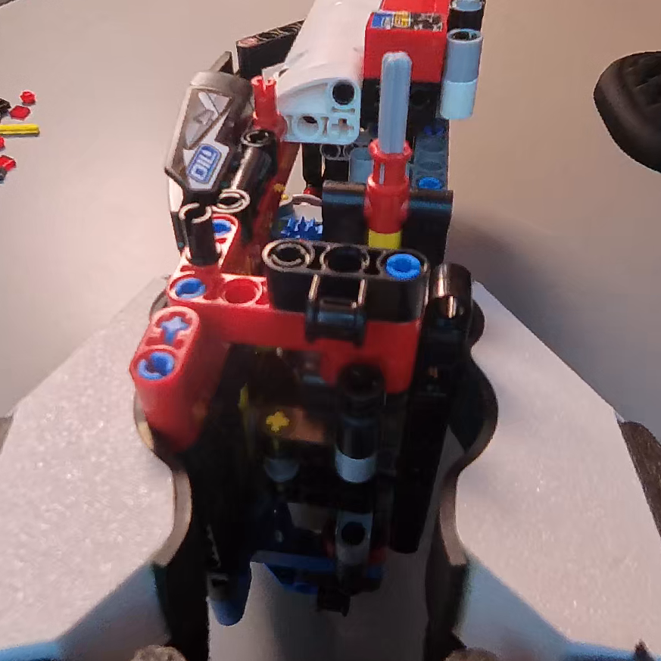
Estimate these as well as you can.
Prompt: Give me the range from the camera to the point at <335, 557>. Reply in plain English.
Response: In this image, the depth of the point at <335, 557> is roughly 12 centimetres.

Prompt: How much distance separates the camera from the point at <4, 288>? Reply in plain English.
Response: The camera is separated from the point at <4, 288> by 25 centimetres.

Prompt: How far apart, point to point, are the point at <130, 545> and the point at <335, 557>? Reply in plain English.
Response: As the crow flies, the point at <130, 545> to the point at <335, 557> is 6 centimetres.

